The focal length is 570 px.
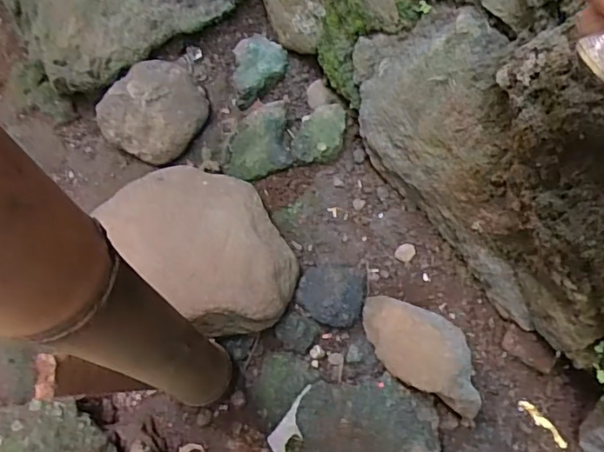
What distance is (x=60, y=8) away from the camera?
804 mm

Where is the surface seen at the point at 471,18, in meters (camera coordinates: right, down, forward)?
(0.136, -0.166, 0.455)

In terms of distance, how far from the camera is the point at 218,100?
78.0cm

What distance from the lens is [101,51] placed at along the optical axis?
0.77m

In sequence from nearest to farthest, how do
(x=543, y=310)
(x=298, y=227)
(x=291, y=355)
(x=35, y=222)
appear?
(x=35, y=222) < (x=543, y=310) < (x=291, y=355) < (x=298, y=227)

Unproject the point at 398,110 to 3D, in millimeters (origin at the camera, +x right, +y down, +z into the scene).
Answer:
(97, -116, 572)

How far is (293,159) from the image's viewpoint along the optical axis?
70.1cm

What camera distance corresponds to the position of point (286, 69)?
769mm

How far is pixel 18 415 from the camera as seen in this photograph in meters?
0.59

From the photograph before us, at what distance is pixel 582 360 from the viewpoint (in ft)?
1.60

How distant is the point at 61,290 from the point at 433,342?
1.237ft

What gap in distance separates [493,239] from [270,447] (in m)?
0.30

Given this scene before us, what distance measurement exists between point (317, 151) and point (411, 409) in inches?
12.49

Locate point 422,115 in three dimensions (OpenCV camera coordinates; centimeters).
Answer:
(11.3, -10.4, 53.1)

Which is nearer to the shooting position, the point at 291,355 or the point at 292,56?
the point at 291,355

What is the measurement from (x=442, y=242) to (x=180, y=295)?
0.940ft

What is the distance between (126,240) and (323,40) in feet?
1.08

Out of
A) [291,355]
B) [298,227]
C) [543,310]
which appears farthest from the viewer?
[298,227]

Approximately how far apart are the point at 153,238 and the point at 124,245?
3.2 centimetres

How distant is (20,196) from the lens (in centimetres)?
18.1

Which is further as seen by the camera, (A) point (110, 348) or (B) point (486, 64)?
(B) point (486, 64)

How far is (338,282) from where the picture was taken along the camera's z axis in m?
0.59

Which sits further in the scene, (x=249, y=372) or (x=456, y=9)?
(x=249, y=372)
